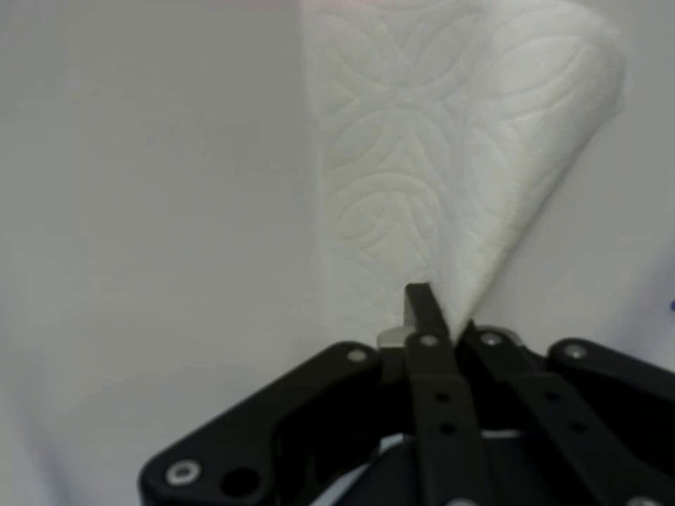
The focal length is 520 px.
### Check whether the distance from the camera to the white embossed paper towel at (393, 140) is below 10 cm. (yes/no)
no

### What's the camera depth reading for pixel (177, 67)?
15.9 cm

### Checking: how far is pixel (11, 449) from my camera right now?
22.4 cm

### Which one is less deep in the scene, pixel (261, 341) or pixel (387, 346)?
pixel (387, 346)

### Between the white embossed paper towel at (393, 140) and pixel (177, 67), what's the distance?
7.0 cm

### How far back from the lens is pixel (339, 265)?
18.7 cm

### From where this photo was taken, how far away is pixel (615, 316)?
21.1 cm

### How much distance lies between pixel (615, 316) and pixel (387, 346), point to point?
12.6 cm

